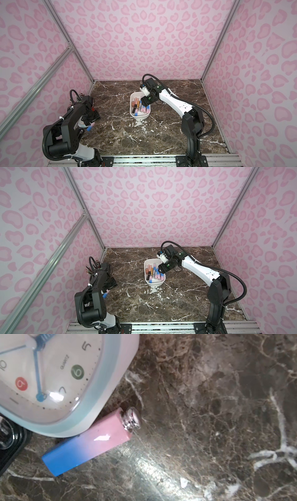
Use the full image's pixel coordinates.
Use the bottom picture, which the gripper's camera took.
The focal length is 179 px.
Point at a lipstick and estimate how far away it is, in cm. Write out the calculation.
Location: (88, 441)
Edges: (48, 469), (139, 414)
Size in the image = sqrt((139 - 48)^2 + (469 - 414)^2) = 106 px
True size ≈ 8.0 cm
Depth = focal length * true size / size in the image = 179 * 8.0 / 106 = 13.5 cm
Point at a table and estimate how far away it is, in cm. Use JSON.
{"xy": [244, 400], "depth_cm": 12.6}
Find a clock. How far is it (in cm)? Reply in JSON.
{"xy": [39, 342], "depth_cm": 9.6}
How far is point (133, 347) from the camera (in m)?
0.100
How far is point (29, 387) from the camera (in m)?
0.104
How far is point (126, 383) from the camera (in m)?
0.130
